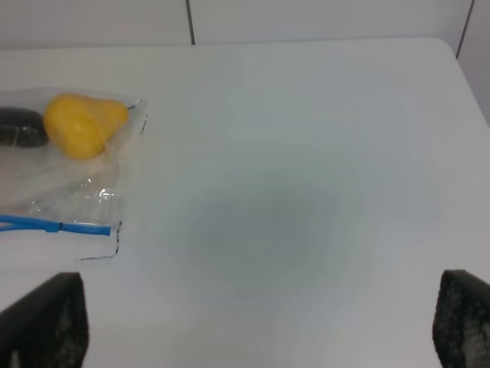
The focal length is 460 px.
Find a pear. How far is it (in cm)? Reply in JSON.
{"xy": [80, 122], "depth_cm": 50.1}
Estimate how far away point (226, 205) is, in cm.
49.0
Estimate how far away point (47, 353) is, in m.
0.100
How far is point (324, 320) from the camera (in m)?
0.397
